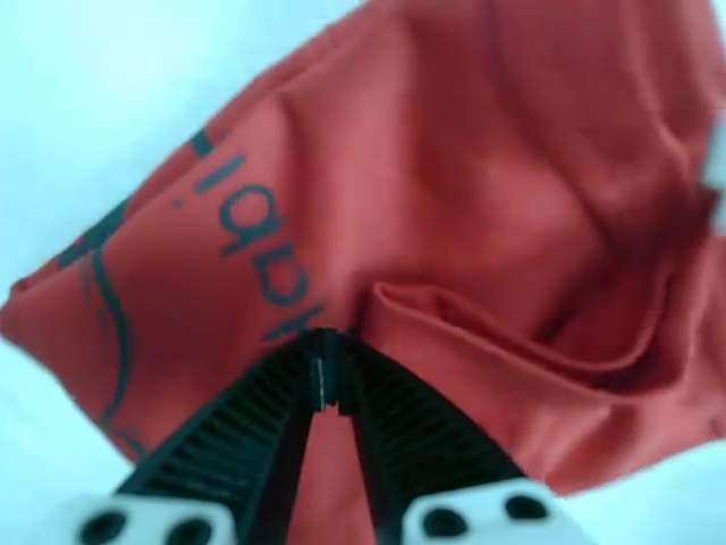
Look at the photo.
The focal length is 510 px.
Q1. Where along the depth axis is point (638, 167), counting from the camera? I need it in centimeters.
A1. 12.4 cm

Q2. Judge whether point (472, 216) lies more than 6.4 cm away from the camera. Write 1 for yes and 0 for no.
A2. 1

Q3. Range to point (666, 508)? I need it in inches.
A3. 7.1 in

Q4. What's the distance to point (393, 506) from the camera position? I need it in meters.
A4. 0.079 m

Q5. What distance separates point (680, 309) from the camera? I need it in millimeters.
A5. 139 mm

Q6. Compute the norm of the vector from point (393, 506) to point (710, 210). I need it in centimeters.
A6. 10.8 cm

